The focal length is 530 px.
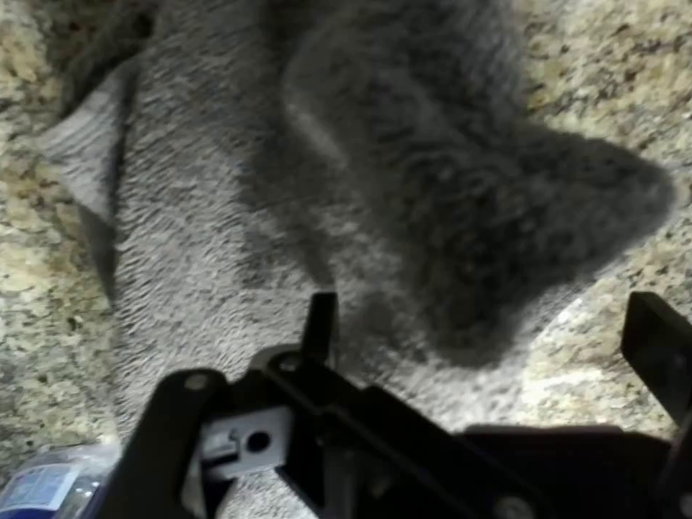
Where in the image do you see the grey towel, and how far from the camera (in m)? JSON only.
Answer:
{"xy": [195, 253], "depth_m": 0.202}

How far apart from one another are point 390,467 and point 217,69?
12.9cm

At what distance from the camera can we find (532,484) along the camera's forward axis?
3.09 inches

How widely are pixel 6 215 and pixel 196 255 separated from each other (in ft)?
0.440

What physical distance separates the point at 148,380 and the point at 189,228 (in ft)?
0.238

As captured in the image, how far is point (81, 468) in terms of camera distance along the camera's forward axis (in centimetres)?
34.3

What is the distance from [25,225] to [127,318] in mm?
112

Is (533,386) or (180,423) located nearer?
(180,423)

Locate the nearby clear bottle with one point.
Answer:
[55, 485]

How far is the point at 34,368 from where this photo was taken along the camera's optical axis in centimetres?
33.1

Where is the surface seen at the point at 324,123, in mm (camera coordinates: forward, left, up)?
(126, 5, 32)

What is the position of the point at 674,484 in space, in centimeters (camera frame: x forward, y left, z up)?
(7.0, -4.5, -3.1)

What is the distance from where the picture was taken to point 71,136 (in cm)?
17.6

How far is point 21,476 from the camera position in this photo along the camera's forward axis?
1.140 feet

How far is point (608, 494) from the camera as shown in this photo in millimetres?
79

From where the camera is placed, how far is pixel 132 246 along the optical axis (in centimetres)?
19.0

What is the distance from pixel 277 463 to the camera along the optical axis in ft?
0.386

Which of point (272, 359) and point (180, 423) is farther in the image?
point (272, 359)

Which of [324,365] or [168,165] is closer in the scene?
[324,365]
